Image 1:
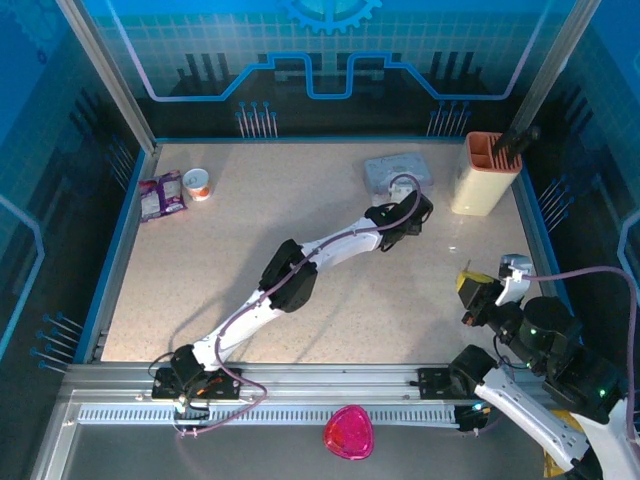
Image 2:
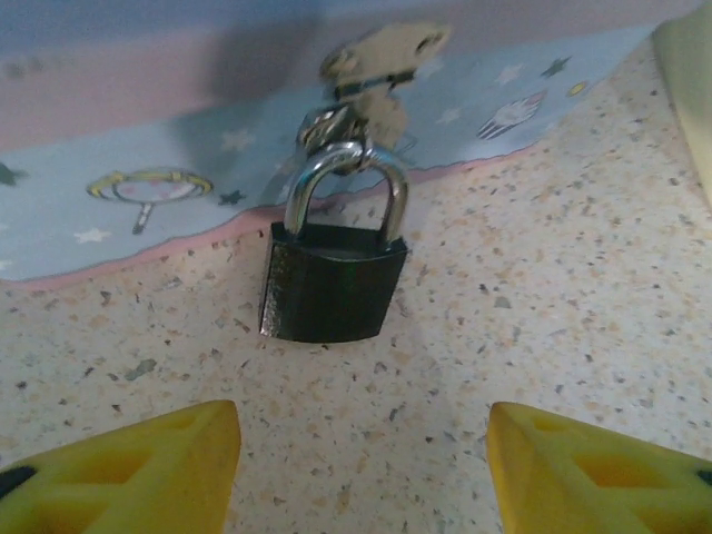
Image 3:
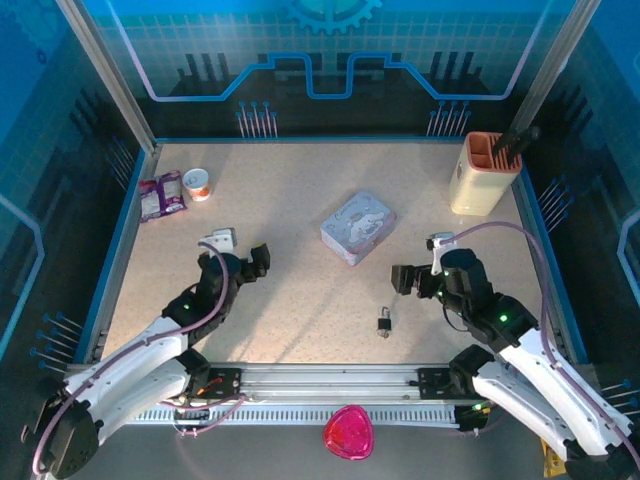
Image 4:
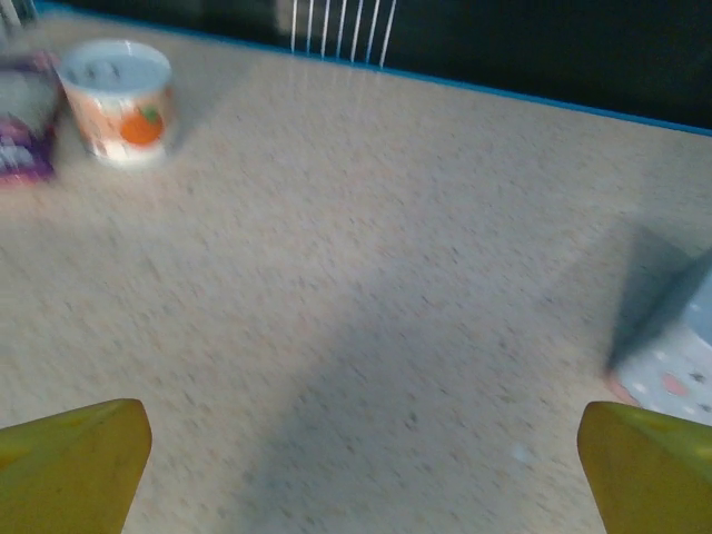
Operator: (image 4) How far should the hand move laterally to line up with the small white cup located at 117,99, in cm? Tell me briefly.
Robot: Estimate: 17.0cm left.
